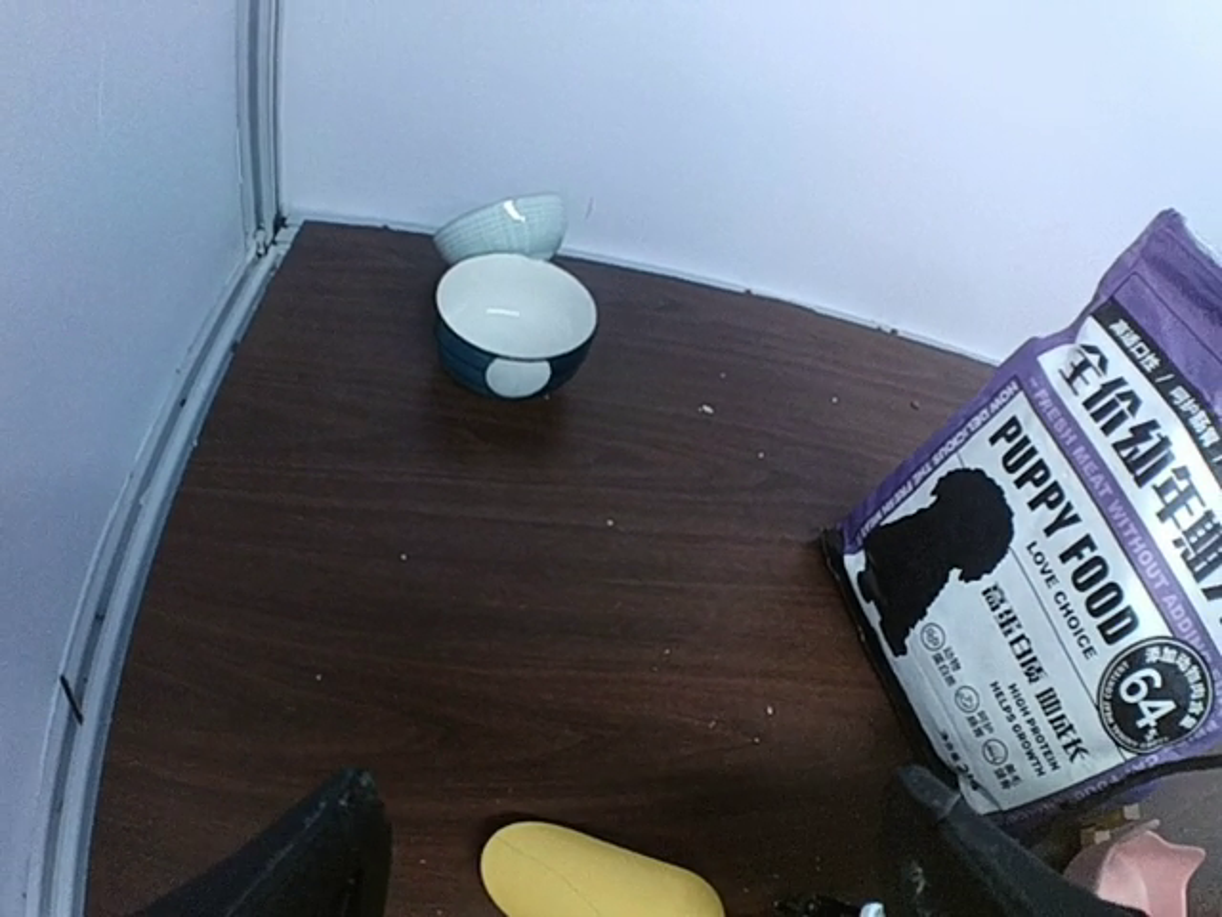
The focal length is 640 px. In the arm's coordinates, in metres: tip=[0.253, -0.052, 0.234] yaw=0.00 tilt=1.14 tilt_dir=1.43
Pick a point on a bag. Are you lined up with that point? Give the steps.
Bag: at (1028, 574)
Going straight down, the gripper lands at: (500, 880)
Offset right in the image ~ 0.239 m
Offset up in the image ~ 0.128 m
Image right, in the arm's axes = (cos(yaw), sin(yaw)) = (cos(0.00), sin(0.00)) = (1.000, 0.000)
Image up, in the arm's axes = (-sin(yaw), cos(yaw)) = (0.000, 1.000)
Move = offset right * image right + offset up * image up = 0.239 * (1.000, 0.000) + 0.128 * (0.000, 1.000) = (0.239, 0.128) m
Target = tip + move = (0.253, -0.052) + (0.239, 0.128) = (0.492, 0.076) m
Distance to move = sqrt(0.239**2 + 0.128**2) = 0.271 m
Lined up (within 0.02 m)? 0.271 >= 0.02, so no
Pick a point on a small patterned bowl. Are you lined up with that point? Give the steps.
Small patterned bowl: at (527, 224)
Going straight down, the gripper lands at: (500, 880)
Offset right in the image ~ -0.043 m, ignoring height (the point only appears right of the landing spot because of the viewpoint)
Offset up in the image ~ 0.417 m
Image right, in the arm's axes = (cos(yaw), sin(yaw)) = (cos(0.00), sin(0.00)) = (1.000, 0.000)
Image up, in the arm's axes = (-sin(yaw), cos(yaw)) = (0.000, 1.000)
Move = offset right * image right + offset up * image up = -0.043 * (1.000, 0.000) + 0.417 * (0.000, 1.000) = (-0.043, 0.417) m
Target = tip + move = (0.253, -0.052) + (-0.043, 0.417) = (0.210, 0.365) m
Distance to move = sqrt((-0.043)**2 + 0.417**2) = 0.419 m
Lined up (within 0.02 m)? 0.419 >= 0.02, so no
